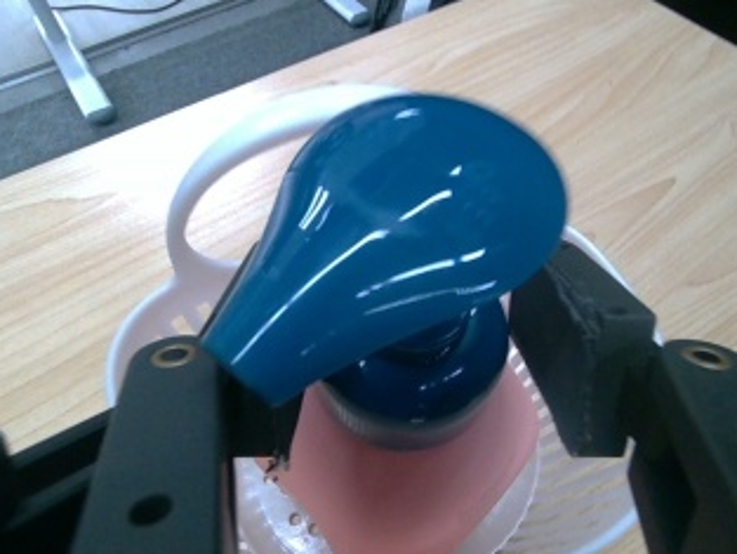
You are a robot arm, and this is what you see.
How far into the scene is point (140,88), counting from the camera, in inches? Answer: Approximately 53.2 inches.
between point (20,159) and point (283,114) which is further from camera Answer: Point (20,159), by depth.
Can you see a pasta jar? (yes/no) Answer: No.
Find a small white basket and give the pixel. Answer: (189,196)
